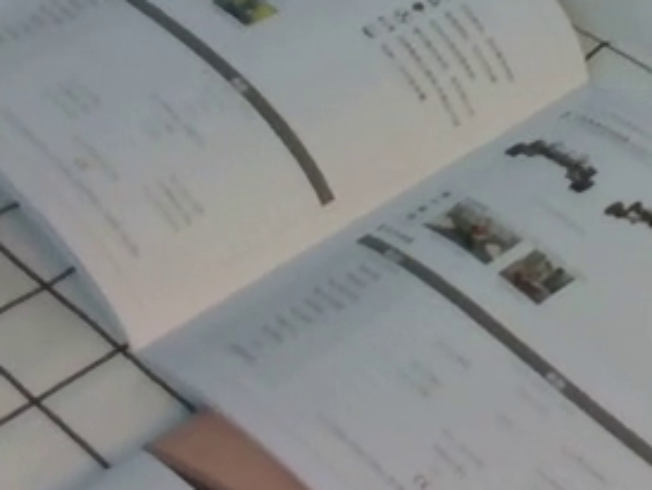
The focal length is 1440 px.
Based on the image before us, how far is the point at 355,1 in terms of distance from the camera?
2.279ft

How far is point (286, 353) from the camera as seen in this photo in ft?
1.899

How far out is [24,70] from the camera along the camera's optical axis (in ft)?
2.136

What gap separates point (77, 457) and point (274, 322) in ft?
0.312

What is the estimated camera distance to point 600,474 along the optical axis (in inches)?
21.37

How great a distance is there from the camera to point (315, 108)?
65.2 cm

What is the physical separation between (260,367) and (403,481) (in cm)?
7.7

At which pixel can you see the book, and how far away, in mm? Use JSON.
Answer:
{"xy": [519, 348], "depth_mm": 586}

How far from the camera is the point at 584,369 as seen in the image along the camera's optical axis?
1.904 feet

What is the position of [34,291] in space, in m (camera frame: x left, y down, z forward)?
(0.118, 0.019, 0.608)

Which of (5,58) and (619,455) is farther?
(5,58)

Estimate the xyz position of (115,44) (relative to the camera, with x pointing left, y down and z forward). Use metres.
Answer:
(0.094, -0.091, 0.665)

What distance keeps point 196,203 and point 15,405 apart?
0.111m

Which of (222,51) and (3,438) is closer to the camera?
(3,438)

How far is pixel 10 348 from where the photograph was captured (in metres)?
0.586

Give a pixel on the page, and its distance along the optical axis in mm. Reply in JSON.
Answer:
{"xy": [212, 60], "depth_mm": 658}

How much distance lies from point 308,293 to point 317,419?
6.8cm

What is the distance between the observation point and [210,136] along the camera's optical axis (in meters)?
0.630
